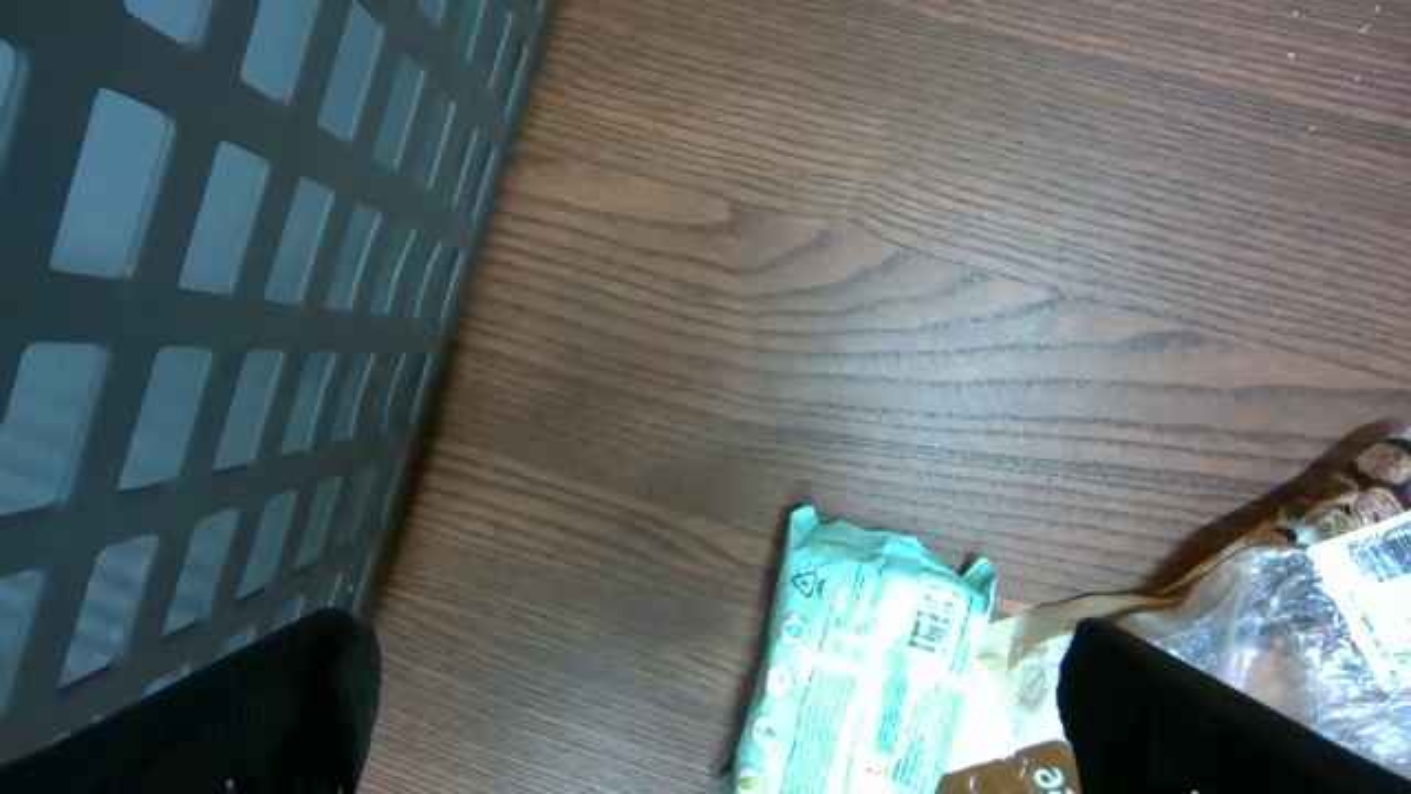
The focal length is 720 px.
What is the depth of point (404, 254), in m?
0.222
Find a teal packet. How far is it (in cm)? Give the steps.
Pixel: (878, 618)
Edges: (767, 649), (960, 696)
Apparent size = √((960 − 767)² + (696 − 649)²) = 199 px
Real size ≈ 7.0 cm
Depth = focal length × real size / apparent size = 720 × 7.0 / 199 = 25.3 cm
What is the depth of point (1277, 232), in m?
0.267
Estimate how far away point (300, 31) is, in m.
0.147
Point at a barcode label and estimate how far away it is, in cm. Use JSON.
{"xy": [1374, 563], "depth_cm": 23.3}
